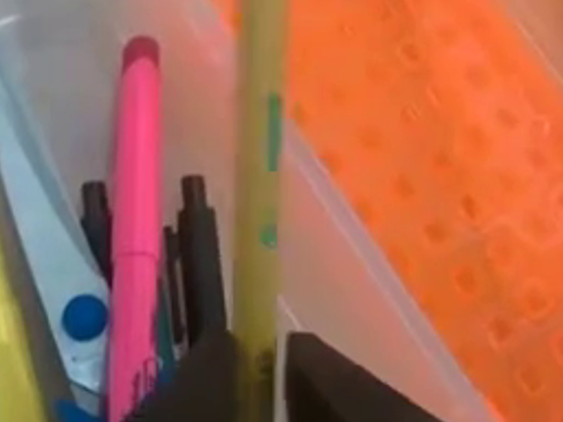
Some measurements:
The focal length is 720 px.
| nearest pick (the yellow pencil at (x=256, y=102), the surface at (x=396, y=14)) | The yellow pencil at (x=256, y=102). |
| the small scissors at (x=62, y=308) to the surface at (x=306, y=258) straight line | 0.066 metres. |
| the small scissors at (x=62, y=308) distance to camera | 0.157 metres. |
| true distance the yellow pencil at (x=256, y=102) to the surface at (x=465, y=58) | 0.164 metres. |
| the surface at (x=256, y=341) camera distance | 0.099 metres. |
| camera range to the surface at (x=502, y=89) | 0.247 metres. |
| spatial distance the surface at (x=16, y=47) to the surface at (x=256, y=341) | 0.129 metres. |
